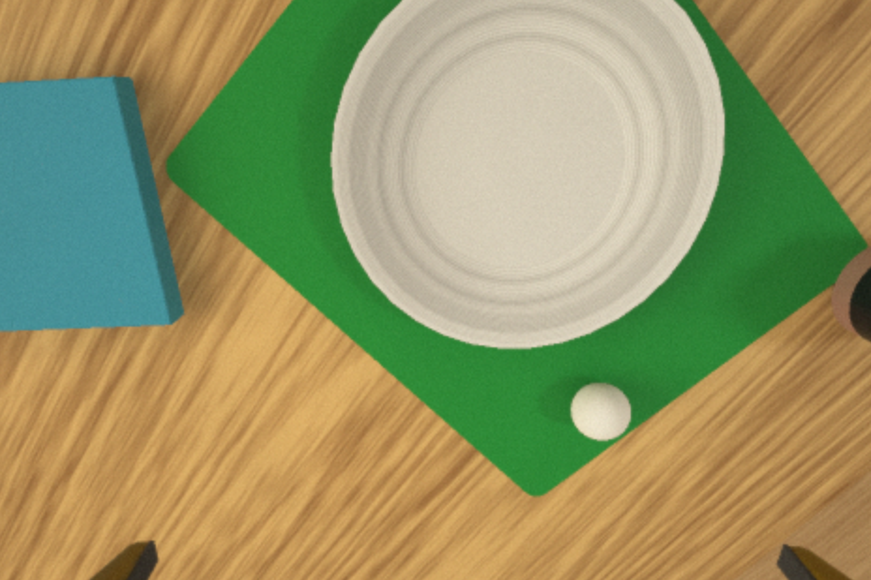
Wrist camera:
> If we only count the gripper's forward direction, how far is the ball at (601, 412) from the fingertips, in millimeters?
217 millimeters.
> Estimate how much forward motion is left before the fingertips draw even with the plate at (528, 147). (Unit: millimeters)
247 millimeters.
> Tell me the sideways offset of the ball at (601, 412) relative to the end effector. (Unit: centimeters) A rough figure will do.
10 centimeters right.
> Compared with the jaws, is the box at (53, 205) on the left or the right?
Left.
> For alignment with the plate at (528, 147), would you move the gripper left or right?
Right.
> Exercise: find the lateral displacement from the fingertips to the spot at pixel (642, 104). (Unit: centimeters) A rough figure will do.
11 centimeters right.
